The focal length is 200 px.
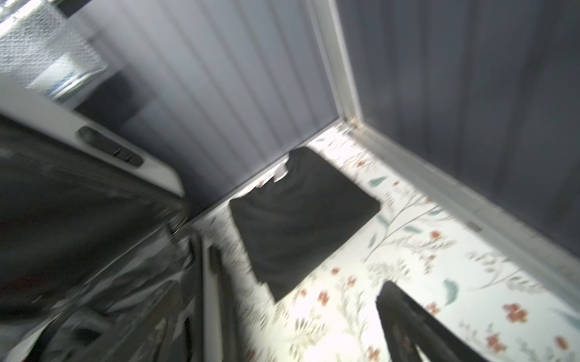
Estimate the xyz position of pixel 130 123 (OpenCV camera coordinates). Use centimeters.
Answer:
(-31.3, -10.4, 42.7)

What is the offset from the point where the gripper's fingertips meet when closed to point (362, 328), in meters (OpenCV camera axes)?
(0.105, 0.127, 0.157)

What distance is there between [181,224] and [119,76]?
11.21 inches

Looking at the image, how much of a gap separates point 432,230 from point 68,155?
18.19 inches

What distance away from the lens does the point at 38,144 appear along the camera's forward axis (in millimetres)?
205

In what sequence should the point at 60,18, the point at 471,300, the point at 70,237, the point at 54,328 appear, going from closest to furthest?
the point at 471,300
the point at 60,18
the point at 70,237
the point at 54,328

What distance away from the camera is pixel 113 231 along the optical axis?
0.351 metres

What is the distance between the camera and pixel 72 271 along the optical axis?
1.225 ft

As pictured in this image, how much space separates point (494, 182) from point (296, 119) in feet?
1.284

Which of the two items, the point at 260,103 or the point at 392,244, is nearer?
the point at 392,244

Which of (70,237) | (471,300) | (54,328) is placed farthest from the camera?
(54,328)

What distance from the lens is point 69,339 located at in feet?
1.253

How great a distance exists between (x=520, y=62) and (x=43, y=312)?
2.585 feet

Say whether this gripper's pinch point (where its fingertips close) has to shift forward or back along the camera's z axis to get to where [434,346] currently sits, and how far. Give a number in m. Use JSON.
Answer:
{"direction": "back", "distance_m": 0.033}

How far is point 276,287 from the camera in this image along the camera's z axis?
1.089 ft

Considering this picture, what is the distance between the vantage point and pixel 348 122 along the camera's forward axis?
54.9 cm

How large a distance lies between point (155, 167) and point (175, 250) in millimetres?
155

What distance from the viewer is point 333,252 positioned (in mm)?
330

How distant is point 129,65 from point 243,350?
494mm

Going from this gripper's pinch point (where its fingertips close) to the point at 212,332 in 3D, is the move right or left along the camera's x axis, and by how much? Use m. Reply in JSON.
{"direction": "left", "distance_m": 0.080}

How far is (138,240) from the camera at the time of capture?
0.391 metres

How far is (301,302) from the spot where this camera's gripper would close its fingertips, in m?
0.248

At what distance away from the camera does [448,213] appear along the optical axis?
0.945 ft

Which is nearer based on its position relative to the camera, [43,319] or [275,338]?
[275,338]

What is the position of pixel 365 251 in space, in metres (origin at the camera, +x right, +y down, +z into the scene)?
(0.130, 0.106, 0.308)

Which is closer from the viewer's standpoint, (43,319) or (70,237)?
(70,237)

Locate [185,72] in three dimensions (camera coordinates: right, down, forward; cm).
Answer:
(-18.9, -19.6, 40.8)
